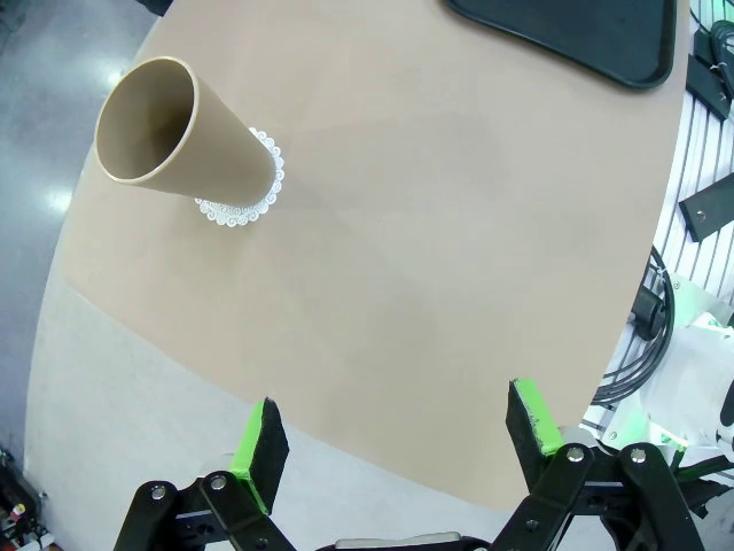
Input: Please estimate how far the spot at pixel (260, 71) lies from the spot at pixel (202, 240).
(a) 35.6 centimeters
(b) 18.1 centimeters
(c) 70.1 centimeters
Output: b
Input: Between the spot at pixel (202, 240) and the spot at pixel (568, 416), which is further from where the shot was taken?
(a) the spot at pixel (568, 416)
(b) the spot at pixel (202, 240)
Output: b
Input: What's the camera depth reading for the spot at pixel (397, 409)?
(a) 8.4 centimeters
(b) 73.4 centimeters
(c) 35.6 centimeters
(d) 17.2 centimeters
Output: c
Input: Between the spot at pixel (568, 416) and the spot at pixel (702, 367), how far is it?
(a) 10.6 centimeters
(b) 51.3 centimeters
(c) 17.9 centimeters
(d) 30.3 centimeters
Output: c
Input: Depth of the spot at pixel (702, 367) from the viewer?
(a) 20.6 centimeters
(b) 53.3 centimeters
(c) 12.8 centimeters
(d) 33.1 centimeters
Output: d
